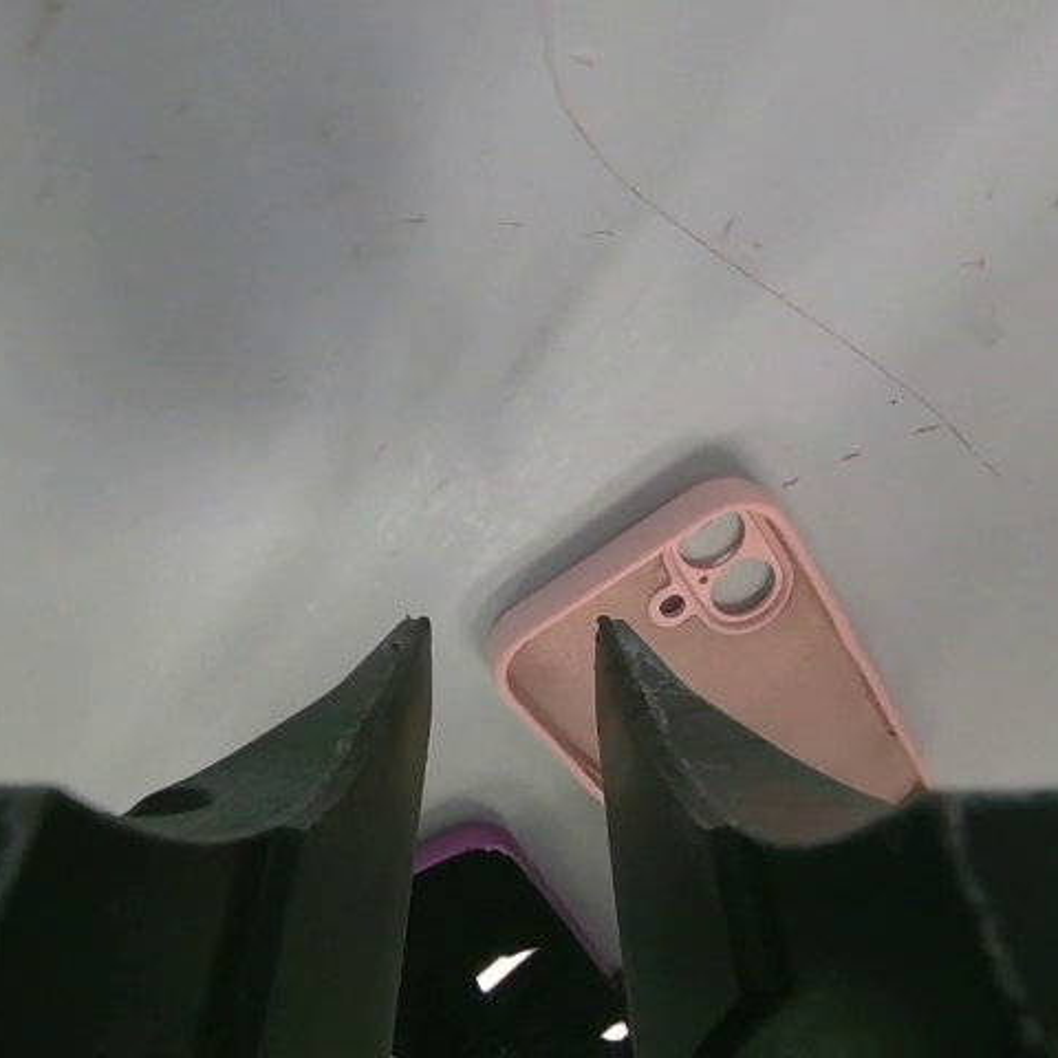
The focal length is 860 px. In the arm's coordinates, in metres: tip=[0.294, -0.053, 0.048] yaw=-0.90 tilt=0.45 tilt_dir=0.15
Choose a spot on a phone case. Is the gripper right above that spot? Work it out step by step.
Phone case: at (768, 649)
Spot straight below the gripper: (471, 532)
Error right in the image ~ 0.075 m
Error up in the image ~ -0.043 m
Image right, in the arm's axes = (cos(yaw), sin(yaw)) = (cos(-0.90), sin(-0.90)) = (0.622, -0.783)
Image up, in the arm's axes = (-sin(yaw), cos(yaw)) = (0.783, 0.622)
Move = error right * image right + error up * image up = 0.075 * (0.622, -0.783) + (-0.043) * (0.783, 0.622) = (0.013, -0.085) m
Goal = tip + move = (0.294, -0.053) + (0.013, -0.085) = (0.307, -0.138) m
Length of the move = sqrt(0.013**2 + (-0.085)**2) = 0.086 m
Lined up (within 0.02 m)? 0.086 >= 0.02, so no
